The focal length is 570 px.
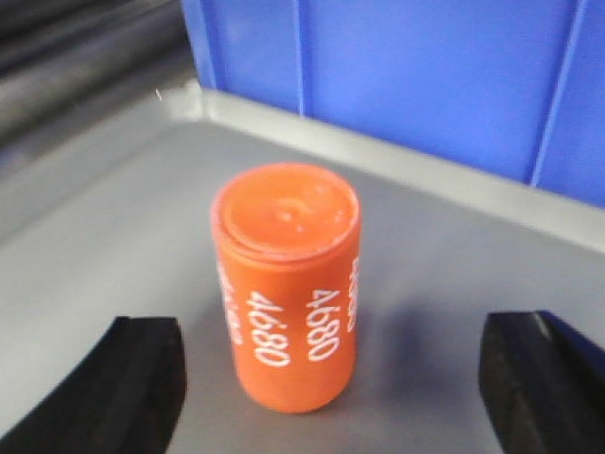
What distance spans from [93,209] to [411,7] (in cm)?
18.9

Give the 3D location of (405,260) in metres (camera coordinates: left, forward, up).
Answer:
(-0.049, 0.267, -0.016)

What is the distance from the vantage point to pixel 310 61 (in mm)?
313

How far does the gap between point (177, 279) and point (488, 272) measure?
142mm

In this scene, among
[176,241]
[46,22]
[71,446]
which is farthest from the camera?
[46,22]

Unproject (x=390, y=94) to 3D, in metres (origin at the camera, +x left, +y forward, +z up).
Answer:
(-0.047, 0.300, 0.071)

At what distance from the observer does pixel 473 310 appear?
9.61 inches

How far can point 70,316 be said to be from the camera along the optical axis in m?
0.254

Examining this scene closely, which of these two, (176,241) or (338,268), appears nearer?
(338,268)

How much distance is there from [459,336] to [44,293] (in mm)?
183

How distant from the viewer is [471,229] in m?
0.278

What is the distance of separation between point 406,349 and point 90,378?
0.543 feet

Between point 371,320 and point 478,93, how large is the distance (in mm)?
121

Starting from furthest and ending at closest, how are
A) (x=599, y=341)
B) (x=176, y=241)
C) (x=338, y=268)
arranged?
(x=176, y=241)
(x=599, y=341)
(x=338, y=268)

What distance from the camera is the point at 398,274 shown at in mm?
262

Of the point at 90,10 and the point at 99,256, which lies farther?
the point at 90,10

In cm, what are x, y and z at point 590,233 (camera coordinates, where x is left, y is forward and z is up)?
(-13.5, 26.3, -0.3)

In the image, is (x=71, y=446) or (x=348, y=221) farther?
(x=348, y=221)

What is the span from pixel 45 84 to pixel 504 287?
0.307m

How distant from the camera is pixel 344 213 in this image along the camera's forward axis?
0.176m

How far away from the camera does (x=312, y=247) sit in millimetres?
167

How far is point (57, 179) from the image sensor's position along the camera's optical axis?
30.8 centimetres

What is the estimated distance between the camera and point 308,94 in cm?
32.9
